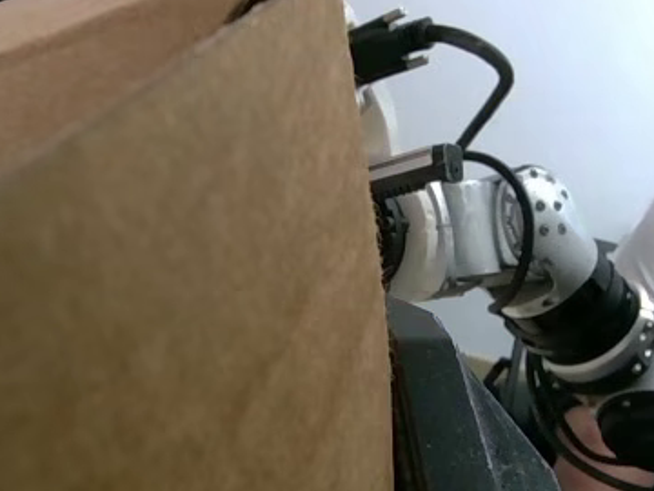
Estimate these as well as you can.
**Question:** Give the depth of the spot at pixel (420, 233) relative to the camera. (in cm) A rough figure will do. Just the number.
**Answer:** 31

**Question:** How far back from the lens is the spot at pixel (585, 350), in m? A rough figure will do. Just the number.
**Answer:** 0.38

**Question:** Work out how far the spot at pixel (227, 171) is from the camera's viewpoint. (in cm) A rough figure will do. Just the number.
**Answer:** 5

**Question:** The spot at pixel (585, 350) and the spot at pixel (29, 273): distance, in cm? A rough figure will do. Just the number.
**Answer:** 37

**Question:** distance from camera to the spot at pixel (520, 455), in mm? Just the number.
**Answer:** 69

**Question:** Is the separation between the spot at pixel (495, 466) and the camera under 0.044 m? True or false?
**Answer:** false

